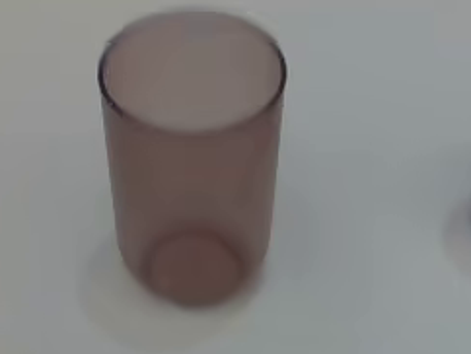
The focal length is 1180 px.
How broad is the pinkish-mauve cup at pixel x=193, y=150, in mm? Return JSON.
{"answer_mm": 62}
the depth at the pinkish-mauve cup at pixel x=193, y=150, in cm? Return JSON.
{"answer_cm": 40.8}
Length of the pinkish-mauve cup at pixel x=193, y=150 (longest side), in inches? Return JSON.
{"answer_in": 4.4}
